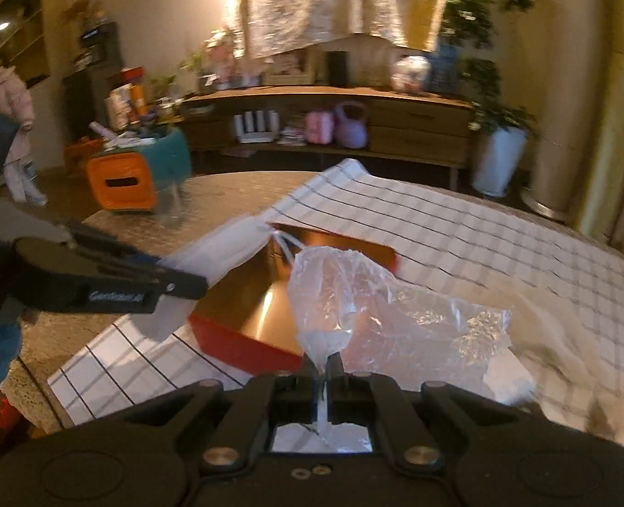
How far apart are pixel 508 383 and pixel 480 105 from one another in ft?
5.170

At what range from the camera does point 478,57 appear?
1414mm

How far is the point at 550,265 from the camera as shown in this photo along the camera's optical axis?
1.487ft

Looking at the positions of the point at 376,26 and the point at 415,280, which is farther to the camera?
the point at 376,26

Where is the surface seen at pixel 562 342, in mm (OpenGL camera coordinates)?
(270, -91, -286)

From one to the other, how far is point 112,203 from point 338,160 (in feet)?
4.893

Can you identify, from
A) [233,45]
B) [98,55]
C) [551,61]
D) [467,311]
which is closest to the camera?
[467,311]

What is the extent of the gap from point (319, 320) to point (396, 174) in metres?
1.763

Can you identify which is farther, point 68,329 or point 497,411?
point 68,329

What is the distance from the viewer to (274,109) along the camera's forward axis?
6.205ft

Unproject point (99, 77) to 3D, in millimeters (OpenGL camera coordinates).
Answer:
(-1664, 1412, -2031)

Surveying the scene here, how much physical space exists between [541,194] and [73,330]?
1937mm

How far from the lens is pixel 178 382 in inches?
12.96

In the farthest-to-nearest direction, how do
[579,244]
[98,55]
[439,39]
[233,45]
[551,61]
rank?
[98,55] > [233,45] > [439,39] > [551,61] > [579,244]

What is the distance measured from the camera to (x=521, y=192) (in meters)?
1.659

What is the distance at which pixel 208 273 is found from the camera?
0.241 meters

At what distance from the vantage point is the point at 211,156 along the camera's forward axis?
2148mm

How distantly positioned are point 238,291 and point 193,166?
1.955 meters

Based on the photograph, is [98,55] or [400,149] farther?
[98,55]

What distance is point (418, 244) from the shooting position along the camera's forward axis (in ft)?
1.676

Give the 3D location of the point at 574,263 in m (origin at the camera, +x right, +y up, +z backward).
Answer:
(0.445, -0.007, -0.455)

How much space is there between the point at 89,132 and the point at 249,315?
273.8 cm

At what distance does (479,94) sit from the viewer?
149.4 cm
